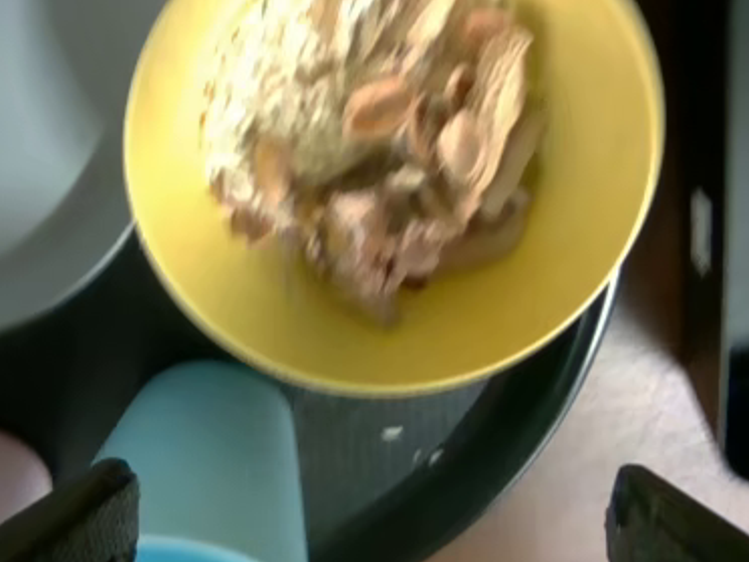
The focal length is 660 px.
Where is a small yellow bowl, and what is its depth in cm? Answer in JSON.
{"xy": [484, 317], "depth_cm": 19.2}
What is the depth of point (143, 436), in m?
0.187
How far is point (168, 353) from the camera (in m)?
0.226
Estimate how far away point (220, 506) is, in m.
0.163
